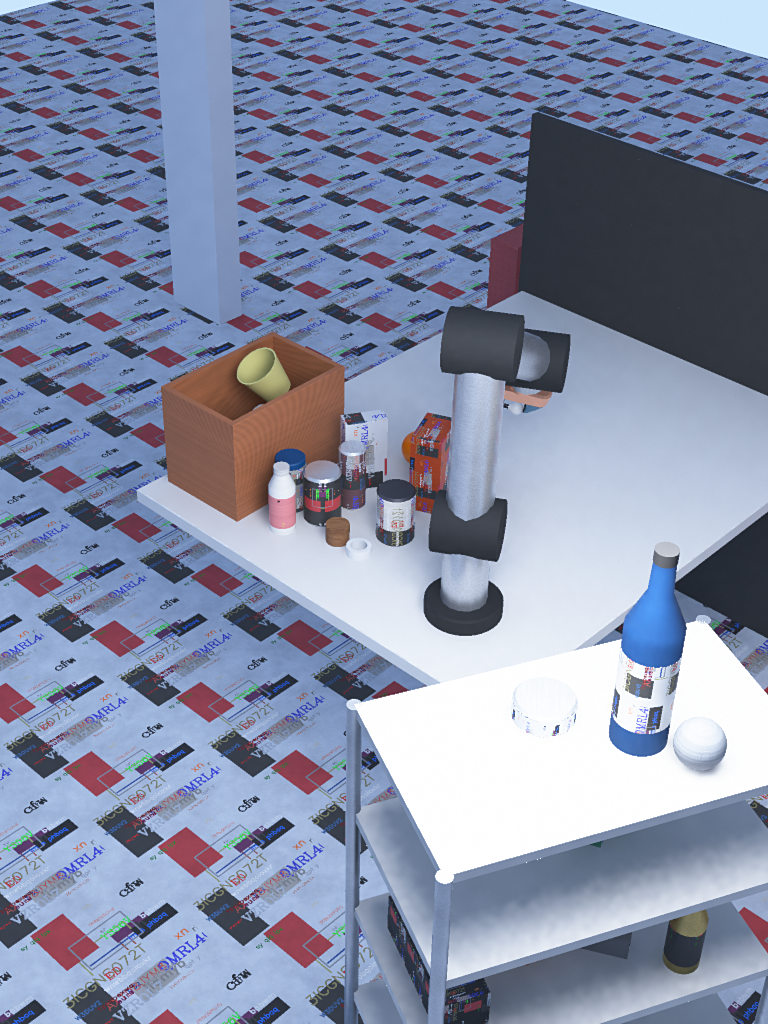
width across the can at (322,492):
0.07 m
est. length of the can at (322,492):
0.13 m
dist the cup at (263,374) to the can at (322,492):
0.31 m
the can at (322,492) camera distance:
2.91 m
